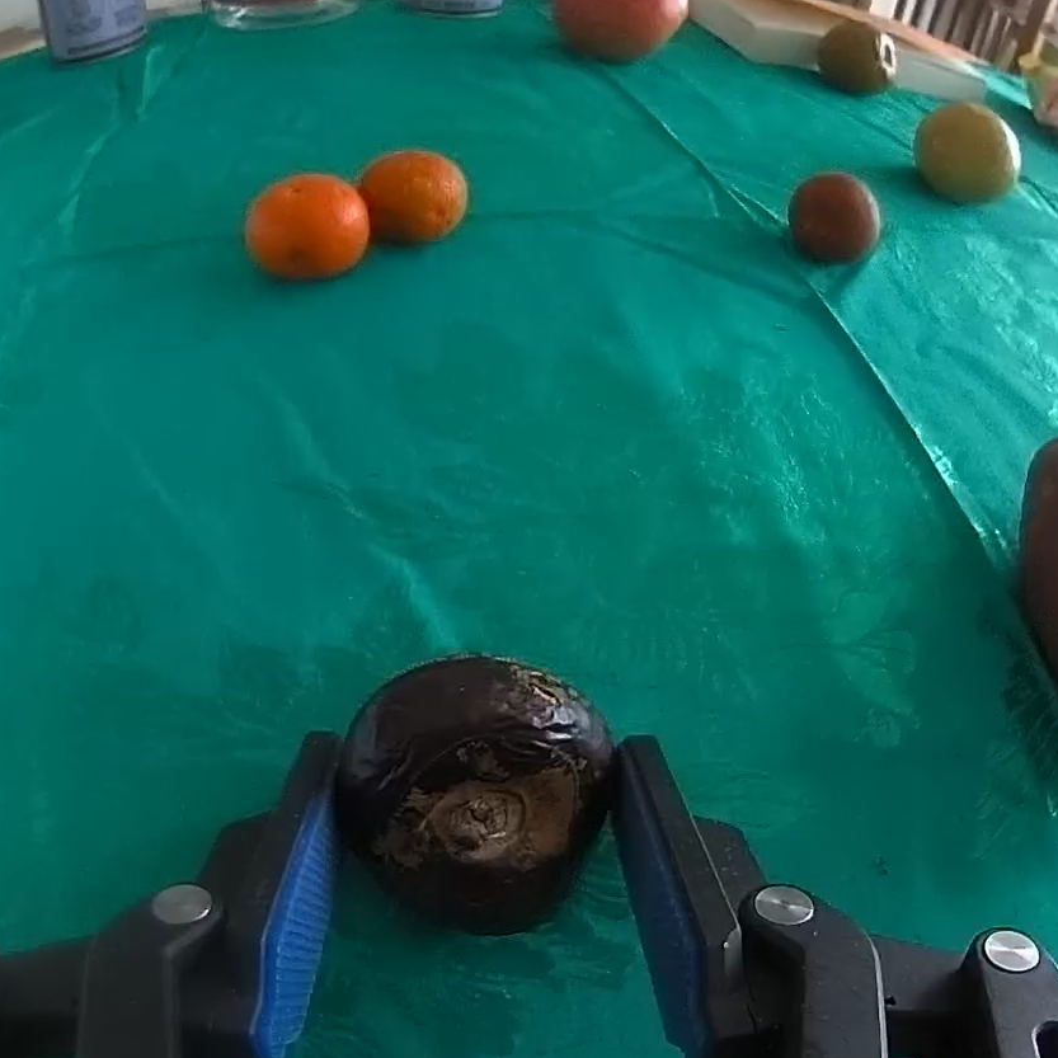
After a vertical flip of this frame, where would the green-yellow fruit at column 968, row 156 appear: left or right?
right
When handing tools across in bottom-to-top image order, which of the red apple or the brownish fruit at column 835, row 214 passes over last?
the red apple
If the image were flipped horizontally, which would be further left, the green-yellow fruit at column 968, row 156 or the dark wrinkled round fruit at column 474, row 776?
the green-yellow fruit
If you could just squeeze the red apple through an opening, would the brownish fruit at column 835, row 214 make it through that same opening?
yes
If a level laser beam moves downward across the image from its top, which of the brownish fruit at column 835, row 214 or the red apple does it cross first?
the red apple
After the wrist spins the camera half a turn around its viewing axis, where would the dark wrinkled round fruit at column 474, row 776 be relative to the brownish fruit at column 835, row 214: left or right?
right
